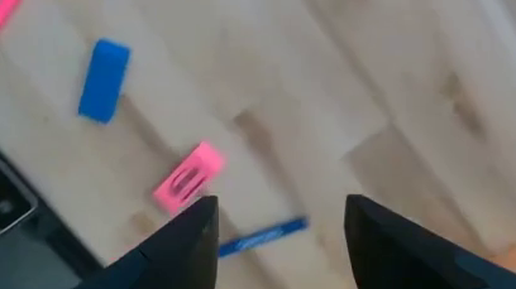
Tell me the distance between the camera and the blue eraser at pixel x=105, y=78. In centimeters, please.
=> The blue eraser at pixel x=105, y=78 sits about 25.9 cm away.
Report fingertip-to-pink eraser at pixel x=186, y=178 range. In centimeters, please.
=> Approximately 17.2 cm.
If I want the jaws centered on the blue eraser at pixel x=105, y=78 vertically in the wrist view, how far up or down do I go? In centimeters, please.
=> Around 0.3 cm up, I think.
Camera view: the blue eraser at pixel x=105, y=78 left or right of the gripper?
=> Left.
